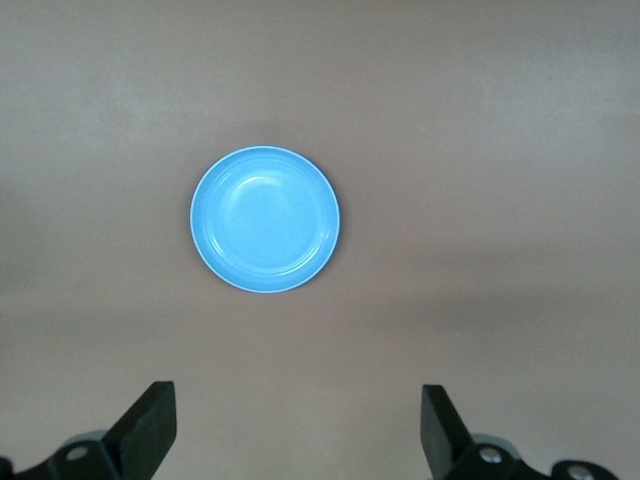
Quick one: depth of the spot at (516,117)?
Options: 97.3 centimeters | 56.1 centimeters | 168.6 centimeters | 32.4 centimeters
56.1 centimeters

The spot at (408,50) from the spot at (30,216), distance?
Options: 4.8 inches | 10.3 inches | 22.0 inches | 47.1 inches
22.0 inches

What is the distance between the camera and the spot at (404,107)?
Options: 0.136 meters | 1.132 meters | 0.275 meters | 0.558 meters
0.558 meters

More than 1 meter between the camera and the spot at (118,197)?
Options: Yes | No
No

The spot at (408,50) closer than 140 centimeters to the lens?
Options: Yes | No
Yes

